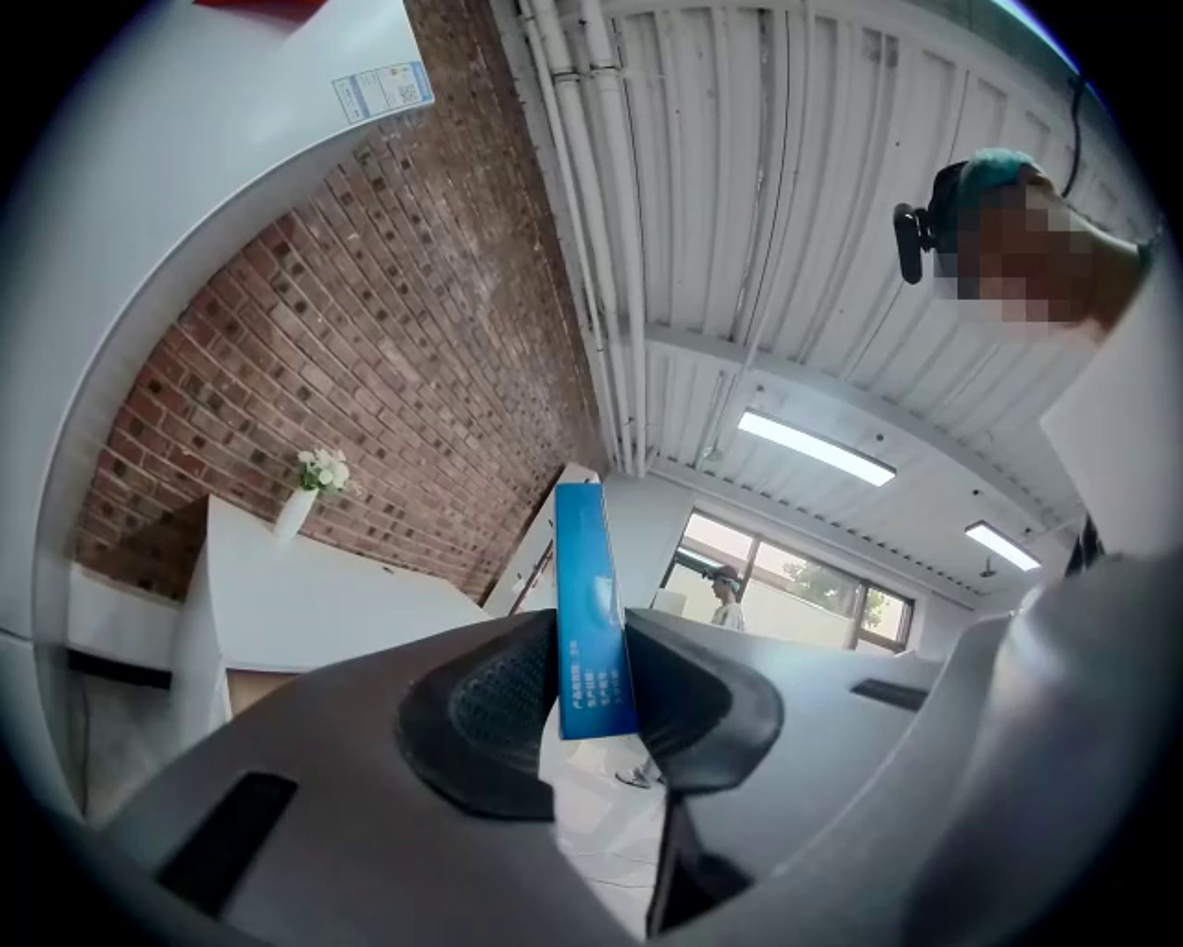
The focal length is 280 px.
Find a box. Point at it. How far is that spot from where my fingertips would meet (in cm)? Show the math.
Where the fingertips would meet: at (604, 603), depth ≈ 11.0 cm
Box: at (594, 611), depth ≈ 9.7 cm
Forward = object depth - fingertip depth = 9.7 - 11.0 = -1.3 cm
Right of the fingertips ≈ -0.5 cm
Down from the fingertips ≈ -0.3 cm
Straight-line distance = √(forward² + right² + down²) = √((-1.3)² + (-0.5)² + (-0.3)²) = 1.4 cm
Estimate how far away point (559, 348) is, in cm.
163.4
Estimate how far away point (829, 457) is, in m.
1.468
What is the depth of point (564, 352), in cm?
170.2
